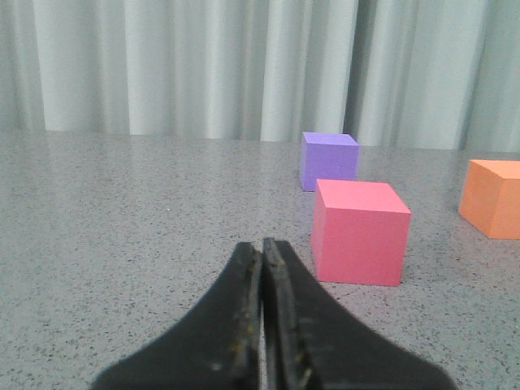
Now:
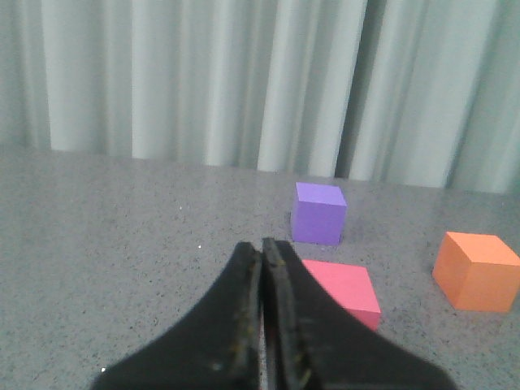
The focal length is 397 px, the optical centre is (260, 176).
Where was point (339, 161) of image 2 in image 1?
[345, 129]
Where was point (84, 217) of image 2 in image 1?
[78, 177]
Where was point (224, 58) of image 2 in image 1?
[220, 21]
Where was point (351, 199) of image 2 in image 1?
[361, 159]
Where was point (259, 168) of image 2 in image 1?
[263, 137]
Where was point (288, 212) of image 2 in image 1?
[297, 169]
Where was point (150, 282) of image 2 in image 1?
[151, 224]
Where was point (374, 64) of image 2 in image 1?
[376, 21]
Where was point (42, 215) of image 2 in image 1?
[34, 177]
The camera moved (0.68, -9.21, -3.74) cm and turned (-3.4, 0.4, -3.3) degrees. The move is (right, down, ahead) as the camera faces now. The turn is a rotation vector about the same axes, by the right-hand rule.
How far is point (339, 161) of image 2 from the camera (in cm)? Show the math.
In image 1: (345, 129)
Lens distortion: small
Without the rotation = (345, 129) rotated by (3.4, -0.4, 3.3) degrees = (346, 110)
Disparity in y = 110 - 161 = -51 px
Pixels from centre = 110 - 176 = -66 px
Depth = (focal length * move down - pixels from centre * move ahead) / disparity = (397 * (-9.21) - (-66) * (-3.74)) / (-51) = (-3656.37 - 246.84) / (-51) = -3903.21 / (-51) = 76.5 cm
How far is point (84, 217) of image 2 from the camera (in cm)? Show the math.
In image 1: (78, 177)
Lens distortion: small
Without the rotation = (78, 177) rotated by (3.4, -0.4, 3.3) degrees = (75, 143)
Disparity in y = 143 - 217 = -74 px
Pixels from centre = 143 - 176 = -33 px
Depth = (focal length * move down - pixels from centre * move ahead) / disparity = (397 * (-9.21) - (-33) * (-3.74)) / (-74) = (-3656.37 - 123.42) / (-74) = -3779.79 / (-74) = 51.1 cm
